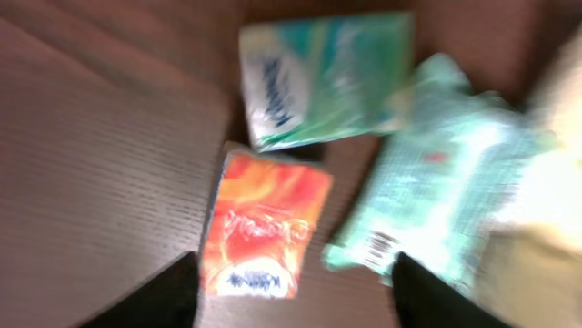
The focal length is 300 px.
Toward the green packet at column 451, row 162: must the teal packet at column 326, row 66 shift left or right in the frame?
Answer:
Right
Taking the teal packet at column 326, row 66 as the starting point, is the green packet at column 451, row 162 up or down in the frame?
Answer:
Down
